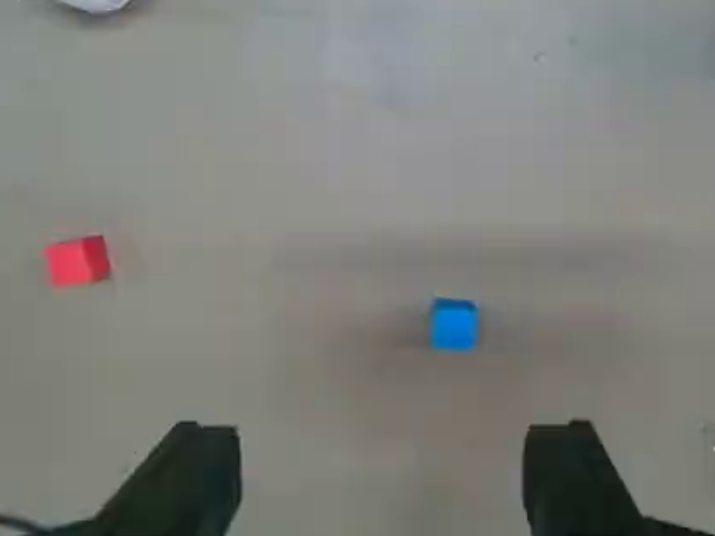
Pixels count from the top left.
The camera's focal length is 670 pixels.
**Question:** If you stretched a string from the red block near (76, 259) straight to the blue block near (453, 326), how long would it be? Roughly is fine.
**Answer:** about 32 cm

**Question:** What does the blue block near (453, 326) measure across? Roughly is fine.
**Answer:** about 4 cm

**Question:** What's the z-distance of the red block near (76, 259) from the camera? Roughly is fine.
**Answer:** about 56 cm

